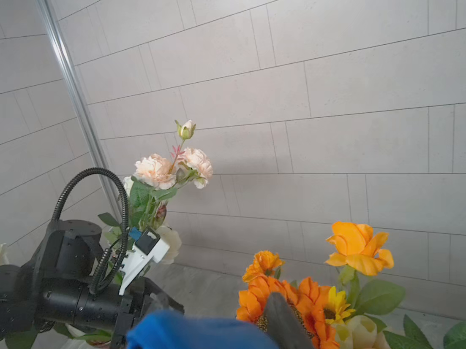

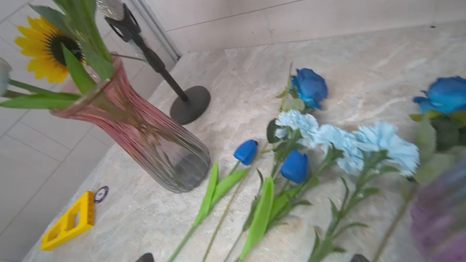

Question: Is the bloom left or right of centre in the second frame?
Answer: right

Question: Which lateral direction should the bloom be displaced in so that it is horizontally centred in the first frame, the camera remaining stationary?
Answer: right

